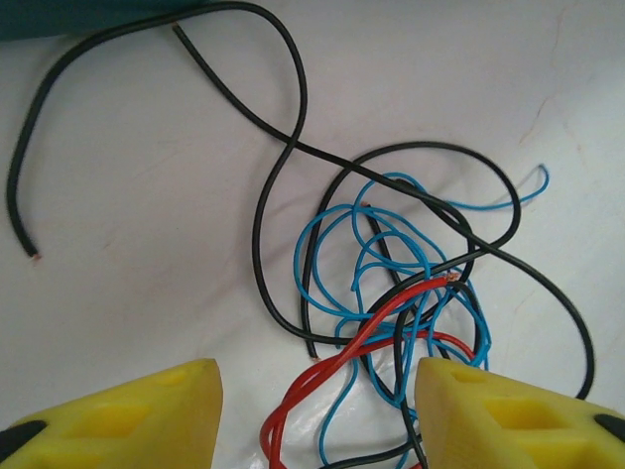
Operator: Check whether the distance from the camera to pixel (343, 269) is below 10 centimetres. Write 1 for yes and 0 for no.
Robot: 0
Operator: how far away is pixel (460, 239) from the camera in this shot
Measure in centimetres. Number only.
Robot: 19.7
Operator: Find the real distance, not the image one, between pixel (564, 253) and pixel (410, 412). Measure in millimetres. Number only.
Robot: 127
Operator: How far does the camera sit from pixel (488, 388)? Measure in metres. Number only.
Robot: 0.074
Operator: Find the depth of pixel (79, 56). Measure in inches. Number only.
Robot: 5.7
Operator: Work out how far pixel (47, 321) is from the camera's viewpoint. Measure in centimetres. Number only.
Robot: 14.0
